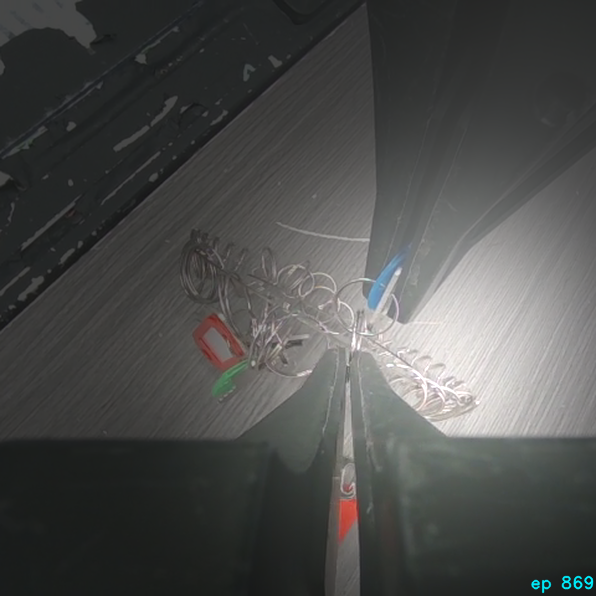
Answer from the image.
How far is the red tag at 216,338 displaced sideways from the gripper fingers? left: 7.2 cm
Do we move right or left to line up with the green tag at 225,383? left
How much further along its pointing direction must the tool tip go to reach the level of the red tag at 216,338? ~7.1 cm
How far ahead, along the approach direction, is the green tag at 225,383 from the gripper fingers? ~5.4 cm
